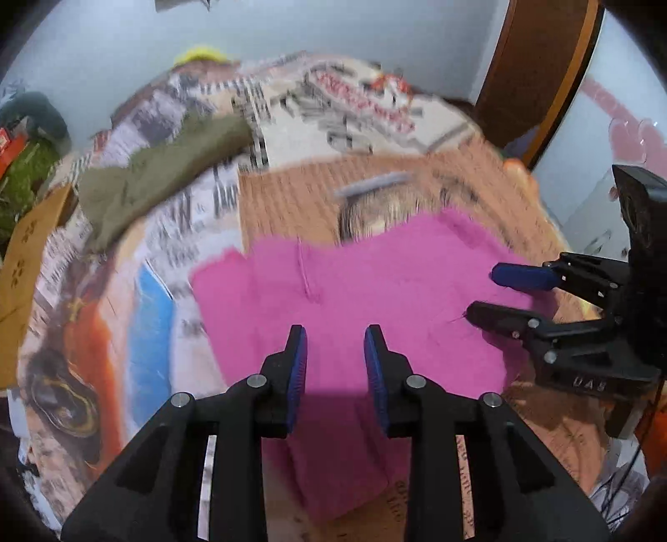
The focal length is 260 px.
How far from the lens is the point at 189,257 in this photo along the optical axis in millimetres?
196

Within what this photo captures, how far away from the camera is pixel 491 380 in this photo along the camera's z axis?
13.3 centimetres

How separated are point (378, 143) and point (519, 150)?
5.083 feet

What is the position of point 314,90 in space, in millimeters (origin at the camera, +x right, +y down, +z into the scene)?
(-42, -358, 424)

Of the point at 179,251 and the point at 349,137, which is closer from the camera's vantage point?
the point at 179,251

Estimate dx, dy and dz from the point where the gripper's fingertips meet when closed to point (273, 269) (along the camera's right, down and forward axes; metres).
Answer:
(-0.041, -0.034, 0.036)

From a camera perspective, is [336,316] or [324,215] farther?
[324,215]

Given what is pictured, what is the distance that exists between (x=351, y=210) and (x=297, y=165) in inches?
4.03

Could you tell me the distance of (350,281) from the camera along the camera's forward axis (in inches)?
6.85

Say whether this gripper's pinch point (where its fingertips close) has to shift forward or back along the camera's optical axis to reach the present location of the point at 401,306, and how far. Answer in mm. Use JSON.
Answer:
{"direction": "forward", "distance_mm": 34}

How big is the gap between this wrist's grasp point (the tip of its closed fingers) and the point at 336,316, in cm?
2.5

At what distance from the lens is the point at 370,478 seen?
97 millimetres

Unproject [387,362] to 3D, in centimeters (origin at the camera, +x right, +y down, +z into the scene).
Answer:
(1.9, 3.4, 8.9)

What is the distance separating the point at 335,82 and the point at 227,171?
0.32m

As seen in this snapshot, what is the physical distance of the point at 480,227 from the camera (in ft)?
0.70

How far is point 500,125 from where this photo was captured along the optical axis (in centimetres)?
154.2

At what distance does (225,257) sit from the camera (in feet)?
0.57

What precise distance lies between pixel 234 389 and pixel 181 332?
0.12 metres

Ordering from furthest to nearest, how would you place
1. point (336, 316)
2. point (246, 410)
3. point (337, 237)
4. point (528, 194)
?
point (528, 194)
point (337, 237)
point (336, 316)
point (246, 410)

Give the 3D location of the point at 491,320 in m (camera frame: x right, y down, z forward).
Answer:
(0.097, 0.032, 0.136)

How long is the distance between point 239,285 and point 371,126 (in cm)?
34.3

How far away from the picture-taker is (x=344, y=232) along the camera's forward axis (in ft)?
0.80

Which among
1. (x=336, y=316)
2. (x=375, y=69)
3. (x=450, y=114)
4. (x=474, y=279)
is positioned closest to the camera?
(x=336, y=316)

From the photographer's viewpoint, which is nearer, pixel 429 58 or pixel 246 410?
pixel 246 410

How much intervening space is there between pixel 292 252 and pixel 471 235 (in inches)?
6.17

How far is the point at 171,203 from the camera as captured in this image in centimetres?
25.6

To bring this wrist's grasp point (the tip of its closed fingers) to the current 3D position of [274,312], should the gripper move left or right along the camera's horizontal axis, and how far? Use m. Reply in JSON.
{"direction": "left", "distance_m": 0.037}
